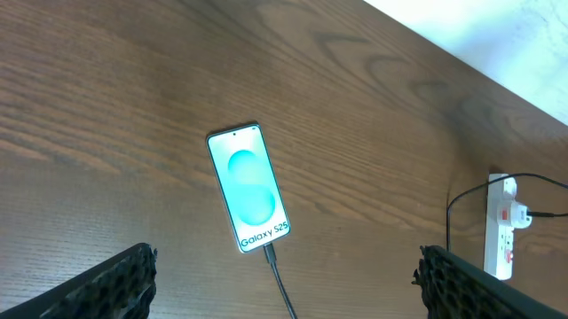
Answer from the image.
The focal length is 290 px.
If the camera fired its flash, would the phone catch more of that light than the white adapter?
yes
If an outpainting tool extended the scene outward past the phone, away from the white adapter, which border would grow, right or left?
left
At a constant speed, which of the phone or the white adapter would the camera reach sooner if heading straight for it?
the phone
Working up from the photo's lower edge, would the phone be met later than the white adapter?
yes
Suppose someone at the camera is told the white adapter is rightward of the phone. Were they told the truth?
yes
